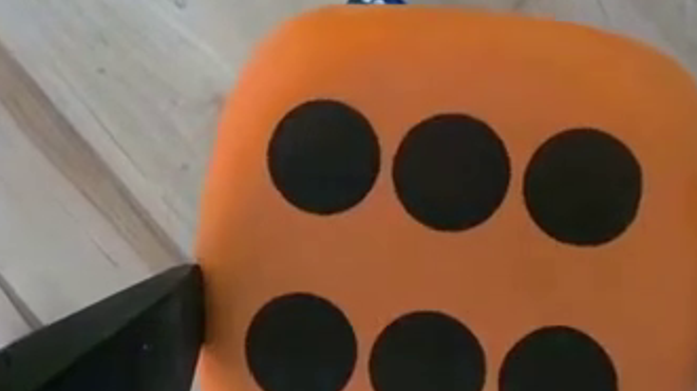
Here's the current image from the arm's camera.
From where the picture was taken, the orange-red die at (463, 282) is about 9.9 centimeters away.
From the hand camera's perspective, the orange-red die at (463, 282) is offset from the gripper centerline by 0.6 centimeters up.
